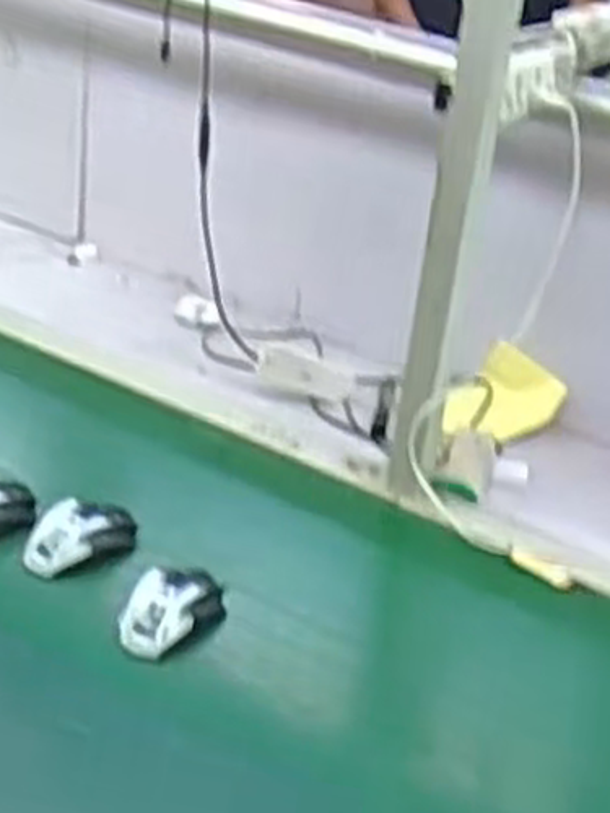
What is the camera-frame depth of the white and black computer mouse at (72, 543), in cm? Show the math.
Opposite edges: (21, 562), (135, 520)
True span parallel to the image plane ≈ 11.2 cm
Apparent span = √((135 − 21)² + (562 − 520)²) = 121 px
Focal length ≈ 1230 px
Distance from the camera = focal length × true span / apparent span = 1230 × 11.2 / 121 = 113.9 cm
